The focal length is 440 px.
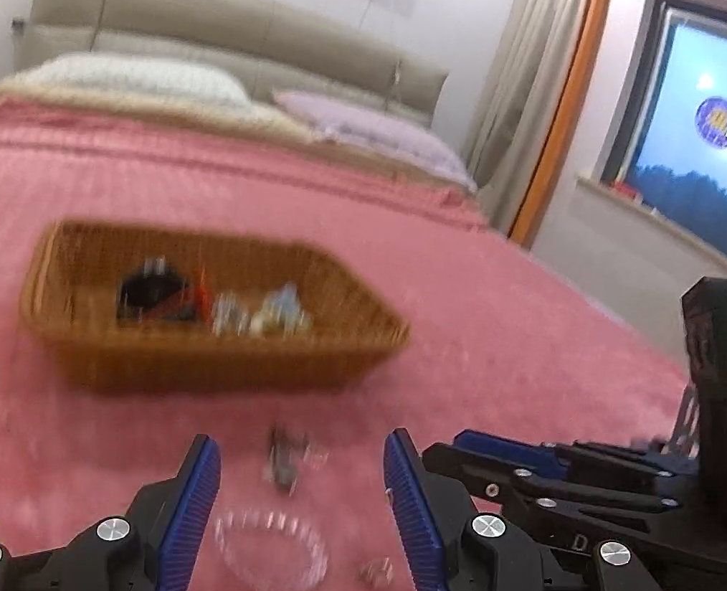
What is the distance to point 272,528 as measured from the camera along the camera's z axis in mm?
213

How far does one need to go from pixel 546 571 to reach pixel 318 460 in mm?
227

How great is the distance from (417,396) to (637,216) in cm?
189.0

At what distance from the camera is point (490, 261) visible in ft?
3.513

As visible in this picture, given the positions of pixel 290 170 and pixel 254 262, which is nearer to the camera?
pixel 254 262

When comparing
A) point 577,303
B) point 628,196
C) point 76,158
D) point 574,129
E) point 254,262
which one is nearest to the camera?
point 254,262

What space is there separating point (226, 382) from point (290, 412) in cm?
5.2

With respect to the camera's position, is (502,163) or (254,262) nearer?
(254,262)

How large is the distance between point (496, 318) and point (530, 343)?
0.069 m

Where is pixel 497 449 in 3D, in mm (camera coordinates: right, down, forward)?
(67, 72, 199)

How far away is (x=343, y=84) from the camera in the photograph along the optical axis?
1823mm

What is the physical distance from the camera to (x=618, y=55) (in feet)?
5.756

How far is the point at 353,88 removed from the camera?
1.855 meters

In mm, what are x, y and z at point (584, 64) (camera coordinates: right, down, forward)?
(1180, -1207, 1860)

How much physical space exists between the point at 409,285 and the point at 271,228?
0.231 metres

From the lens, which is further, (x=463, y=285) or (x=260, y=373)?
(x=463, y=285)

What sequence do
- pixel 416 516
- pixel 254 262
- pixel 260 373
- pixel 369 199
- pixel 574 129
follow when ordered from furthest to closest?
pixel 574 129, pixel 369 199, pixel 254 262, pixel 260 373, pixel 416 516

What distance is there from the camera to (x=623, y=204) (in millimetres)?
1800

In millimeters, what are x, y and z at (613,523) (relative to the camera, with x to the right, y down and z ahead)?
(80, 67, 107)

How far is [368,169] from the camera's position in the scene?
1412 millimetres

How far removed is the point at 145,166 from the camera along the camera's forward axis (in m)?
0.810

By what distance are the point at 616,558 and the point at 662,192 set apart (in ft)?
7.416

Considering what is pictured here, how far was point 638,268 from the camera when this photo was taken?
1735 millimetres
